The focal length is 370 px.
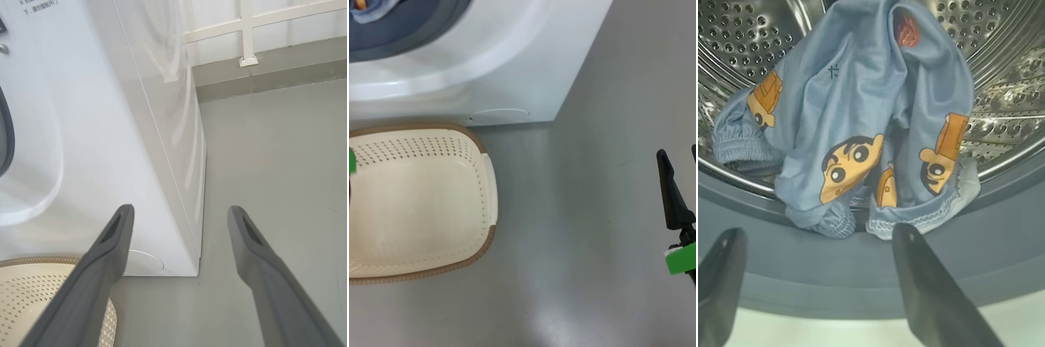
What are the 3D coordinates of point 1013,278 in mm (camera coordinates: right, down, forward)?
(63, 47, 172)

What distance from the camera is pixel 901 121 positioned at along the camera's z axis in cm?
18.0

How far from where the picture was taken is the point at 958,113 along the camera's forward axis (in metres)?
0.19

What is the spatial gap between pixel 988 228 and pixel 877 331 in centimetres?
7.7

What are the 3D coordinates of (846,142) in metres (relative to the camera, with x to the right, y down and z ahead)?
(-0.012, -0.015, 0.175)

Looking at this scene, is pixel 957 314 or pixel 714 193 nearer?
pixel 957 314

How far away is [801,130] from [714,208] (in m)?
0.06

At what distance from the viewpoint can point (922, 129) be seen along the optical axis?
0.595 ft

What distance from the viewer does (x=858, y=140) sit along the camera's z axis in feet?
0.57

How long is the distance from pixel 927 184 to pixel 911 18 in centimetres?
8.1

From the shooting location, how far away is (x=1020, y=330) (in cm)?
20.0

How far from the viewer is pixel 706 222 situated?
0.16 m

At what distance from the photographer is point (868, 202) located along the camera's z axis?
19.3 centimetres

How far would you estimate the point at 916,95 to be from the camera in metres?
0.18

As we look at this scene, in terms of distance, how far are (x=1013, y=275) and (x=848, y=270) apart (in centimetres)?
7.4

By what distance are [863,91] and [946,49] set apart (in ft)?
0.14

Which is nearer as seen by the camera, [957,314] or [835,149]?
[957,314]

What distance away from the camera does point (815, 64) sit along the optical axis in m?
0.18

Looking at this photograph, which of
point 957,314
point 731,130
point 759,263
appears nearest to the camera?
point 957,314

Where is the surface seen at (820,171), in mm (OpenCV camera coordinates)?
(-24, -1, 174)

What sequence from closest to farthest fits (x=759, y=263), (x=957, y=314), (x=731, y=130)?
(x=957, y=314) < (x=759, y=263) < (x=731, y=130)

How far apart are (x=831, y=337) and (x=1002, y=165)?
12.9 centimetres

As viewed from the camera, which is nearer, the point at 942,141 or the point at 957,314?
the point at 957,314
